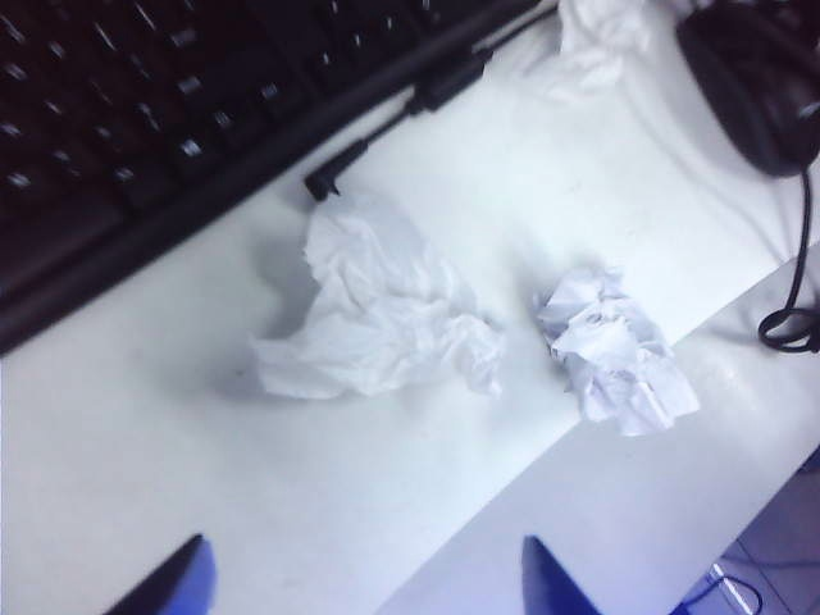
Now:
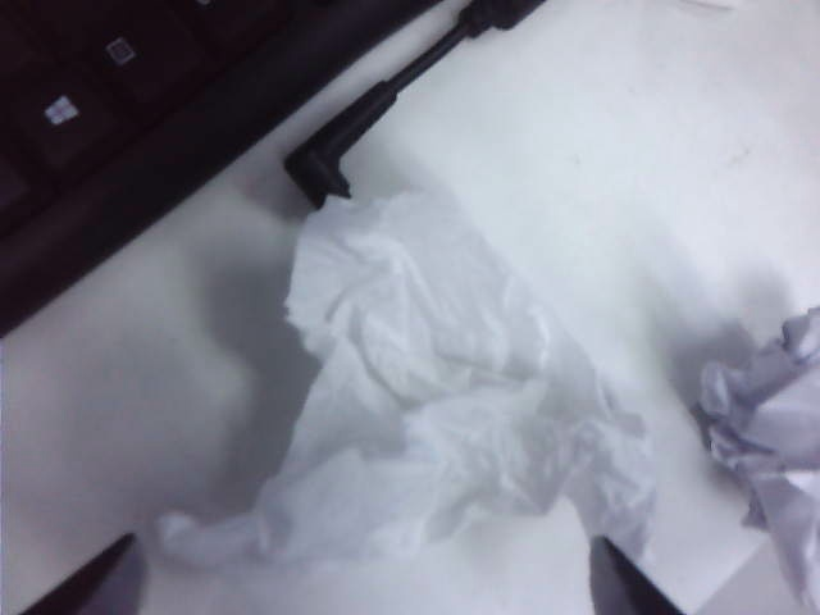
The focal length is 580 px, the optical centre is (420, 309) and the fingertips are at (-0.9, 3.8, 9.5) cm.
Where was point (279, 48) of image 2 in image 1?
[305, 120]
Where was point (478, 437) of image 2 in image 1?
[406, 320]
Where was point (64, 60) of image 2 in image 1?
[193, 121]
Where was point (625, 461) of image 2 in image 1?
[484, 337]
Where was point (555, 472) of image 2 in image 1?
[447, 341]
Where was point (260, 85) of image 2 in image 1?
[294, 139]
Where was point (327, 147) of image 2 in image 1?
[328, 172]
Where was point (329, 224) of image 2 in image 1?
[329, 209]
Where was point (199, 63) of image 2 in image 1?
[262, 127]
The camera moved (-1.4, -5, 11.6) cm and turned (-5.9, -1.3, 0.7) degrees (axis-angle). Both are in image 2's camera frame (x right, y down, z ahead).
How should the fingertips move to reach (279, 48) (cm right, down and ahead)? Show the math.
In image 1: (305, 120)
Lens distortion: small
Without the rotation = (305, 120) rotated by (5.9, 1.3, -0.7) degrees = (312, 54)
Shift in x = 312 - 279 = 33 px
Pixels from centre = 312 - 420 = -108 px
Depth = (focal length * move right - pixels from centre * move ahead) / shift = (580 * (-1.4) - (-108) * 11.6) / 33 = (-812 - (-1252.8)) / 33 = 440.8 / 33 = 13.4 cm
Right of the camera = (x - centre x) * depth / focal length = (279 - 420) * 13.4 / 580 = -3.3 cm
Down from the camera = (y - centre y) * depth / focal length = (48 - 309) * 13.4 / 580 = -6.0 cm
From the fingertips = (right, down, depth) - fingertips = (-3.3, -6.0, 13.4) - (-0.9, 3.8, 9.5) = (-2.4, -9.8, 3.9) cm
Between the fingers? no
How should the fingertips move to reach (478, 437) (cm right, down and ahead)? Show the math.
In image 1: (406, 320)
Lens distortion: small
Without the rotation = (406, 320) rotated by (5.9, 1.3, -0.7) degrees = (419, 260)
Shift in y = 260 - 437 = -177 px
Pixels from centre = 260 - 309 = -49 px
Depth = (focal length * move down - pixels from centre * move ahead) / shift = (580 * (-5) - (-49) * 11.6) / (-177) = (-2900 - (-568.4)) / (-177) = -2331.6 / (-177) = 13.2 cm
Right of the camera = (x - centre x) * depth / focal length = (478 - 420) * 13.2 / 580 = 1.3 cm
Down from the camera = (y - centre y) * depth / focal length = (437 - 309) * 13.2 / 580 = 2.9 cm
From the fingertips = (right, down, depth) - fingertips = (1.3, 2.9, 13.2) - (-0.9, 3.8, 9.5) = (2.2, -0.9, 3.7) cm
Between the fingers? no
